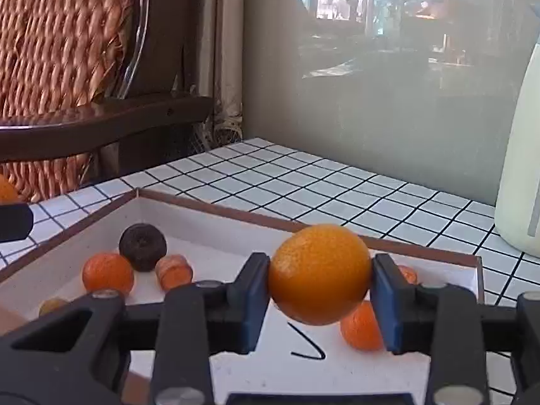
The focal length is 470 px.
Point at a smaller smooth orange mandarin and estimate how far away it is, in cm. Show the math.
Location: (321, 271)
Edges: (319, 224), (319, 326)
Span in pixels = 326 - 224 = 102 px
Physical span: about 2.9 cm
Distance = focal length * physical span / span in pixels = 470 * 2.9 / 102 = 13.4 cm
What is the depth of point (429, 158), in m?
0.662
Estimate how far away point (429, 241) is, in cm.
48.7
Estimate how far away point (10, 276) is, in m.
0.291
